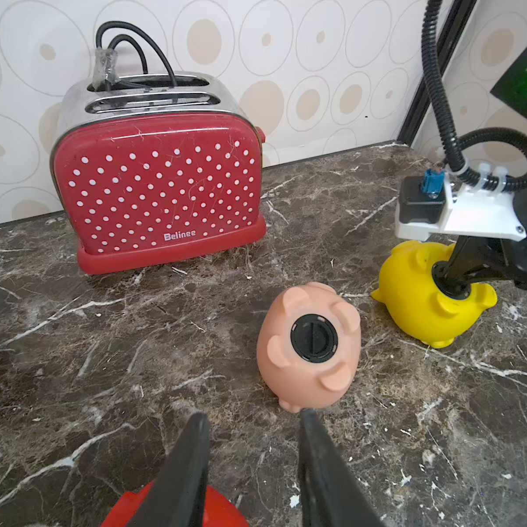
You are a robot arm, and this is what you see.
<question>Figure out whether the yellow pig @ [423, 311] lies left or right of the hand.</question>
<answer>right</answer>
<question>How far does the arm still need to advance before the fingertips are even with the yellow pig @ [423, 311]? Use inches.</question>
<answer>8.4</answer>
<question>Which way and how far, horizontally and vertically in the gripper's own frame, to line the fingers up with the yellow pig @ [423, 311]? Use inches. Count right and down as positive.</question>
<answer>7.7, 4.3</answer>
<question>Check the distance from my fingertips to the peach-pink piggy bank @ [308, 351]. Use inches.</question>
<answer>7.3</answer>
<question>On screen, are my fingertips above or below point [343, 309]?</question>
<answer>below</answer>
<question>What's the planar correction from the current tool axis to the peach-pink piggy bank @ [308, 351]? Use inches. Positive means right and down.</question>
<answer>2.1, 4.0</answer>
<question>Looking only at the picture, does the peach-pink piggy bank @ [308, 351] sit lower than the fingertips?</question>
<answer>no</answer>
